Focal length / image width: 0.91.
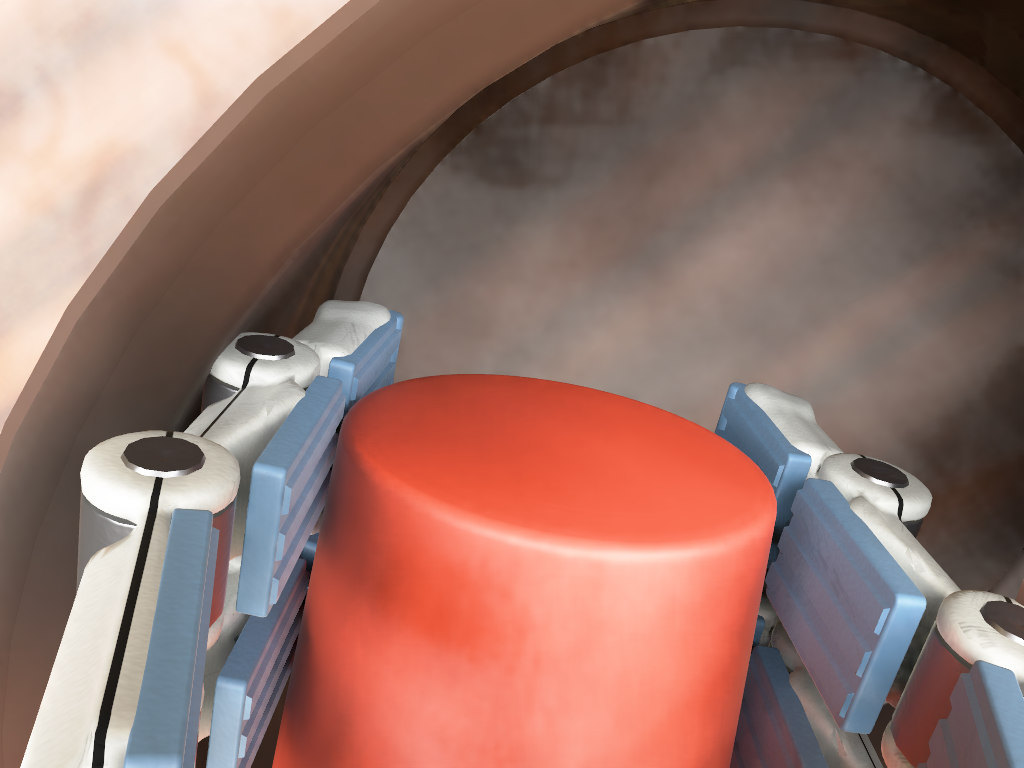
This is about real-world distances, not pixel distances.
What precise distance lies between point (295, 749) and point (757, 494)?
0.224ft

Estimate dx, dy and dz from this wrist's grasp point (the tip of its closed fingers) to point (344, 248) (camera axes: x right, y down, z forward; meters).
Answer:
(-0.048, -0.056, 0.089)

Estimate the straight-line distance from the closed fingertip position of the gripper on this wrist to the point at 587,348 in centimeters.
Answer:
13.6

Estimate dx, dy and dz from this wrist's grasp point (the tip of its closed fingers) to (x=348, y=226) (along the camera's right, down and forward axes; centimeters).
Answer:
(-4.1, -5.6, 5.6)

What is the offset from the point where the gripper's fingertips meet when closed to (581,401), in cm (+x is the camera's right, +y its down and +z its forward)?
(0.5, -1.9, -0.5)

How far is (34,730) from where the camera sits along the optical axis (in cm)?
6.9

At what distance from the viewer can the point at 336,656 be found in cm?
11.3

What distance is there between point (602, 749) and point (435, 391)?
5.5 centimetres

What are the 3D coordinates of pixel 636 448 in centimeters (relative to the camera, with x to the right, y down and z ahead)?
(1.7, 0.9, 12.7)

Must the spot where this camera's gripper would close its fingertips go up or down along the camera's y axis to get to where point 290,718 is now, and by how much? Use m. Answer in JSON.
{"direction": "down", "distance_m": 0.023}

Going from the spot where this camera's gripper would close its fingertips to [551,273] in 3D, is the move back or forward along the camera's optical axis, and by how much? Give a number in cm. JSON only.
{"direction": "forward", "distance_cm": 12.3}

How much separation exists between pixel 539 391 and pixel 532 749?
5.7cm

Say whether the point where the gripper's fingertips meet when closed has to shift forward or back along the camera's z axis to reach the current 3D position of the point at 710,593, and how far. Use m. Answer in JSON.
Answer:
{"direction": "back", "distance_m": 0.042}

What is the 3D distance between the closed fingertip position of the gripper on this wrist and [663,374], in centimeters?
14.2

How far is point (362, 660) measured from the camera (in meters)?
0.109

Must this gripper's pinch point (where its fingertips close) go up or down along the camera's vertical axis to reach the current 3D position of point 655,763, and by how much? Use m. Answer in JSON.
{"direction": "down", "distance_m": 0.022}

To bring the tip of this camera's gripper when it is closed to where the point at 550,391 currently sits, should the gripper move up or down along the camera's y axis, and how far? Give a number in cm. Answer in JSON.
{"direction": "up", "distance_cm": 2.1}

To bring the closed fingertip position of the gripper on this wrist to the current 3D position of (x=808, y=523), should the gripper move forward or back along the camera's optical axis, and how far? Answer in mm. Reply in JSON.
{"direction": "back", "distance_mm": 26}

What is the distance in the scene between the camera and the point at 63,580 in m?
0.118

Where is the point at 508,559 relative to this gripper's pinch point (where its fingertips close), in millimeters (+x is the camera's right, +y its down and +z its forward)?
(-6, -3, -49)
